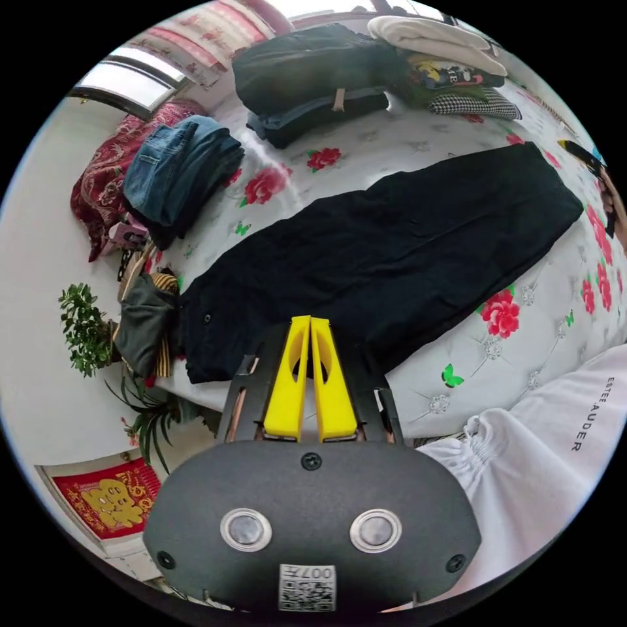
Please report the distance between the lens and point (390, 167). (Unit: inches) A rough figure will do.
12
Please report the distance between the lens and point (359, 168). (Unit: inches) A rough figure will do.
13
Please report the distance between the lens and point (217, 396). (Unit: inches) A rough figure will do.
16
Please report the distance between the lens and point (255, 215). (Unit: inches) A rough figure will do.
16
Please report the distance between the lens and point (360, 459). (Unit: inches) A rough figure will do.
2
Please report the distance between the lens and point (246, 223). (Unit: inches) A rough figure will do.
16
